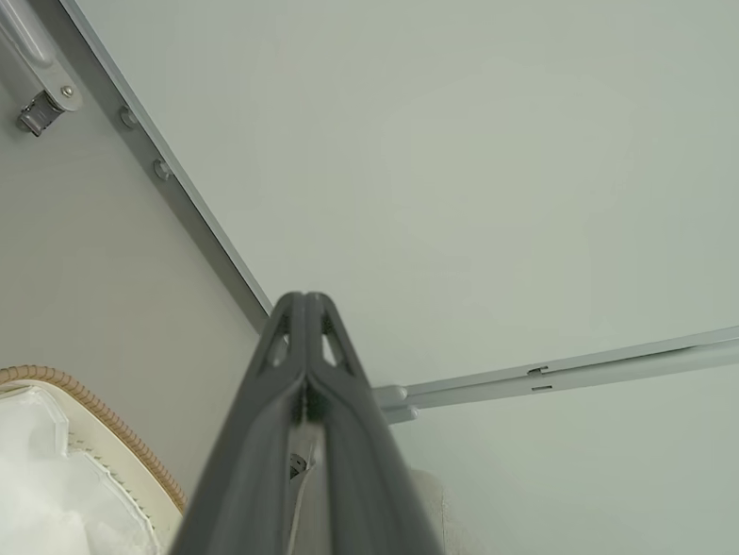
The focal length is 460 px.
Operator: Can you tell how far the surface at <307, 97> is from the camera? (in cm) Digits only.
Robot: 60.3
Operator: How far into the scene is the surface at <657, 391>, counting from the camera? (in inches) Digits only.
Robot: 34.6
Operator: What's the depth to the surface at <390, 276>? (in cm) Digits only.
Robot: 76.9
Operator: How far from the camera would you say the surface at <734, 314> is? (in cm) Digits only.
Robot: 76.3
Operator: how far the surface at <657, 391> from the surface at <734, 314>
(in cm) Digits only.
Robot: 18.8
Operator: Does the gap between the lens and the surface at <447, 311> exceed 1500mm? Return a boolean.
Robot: false
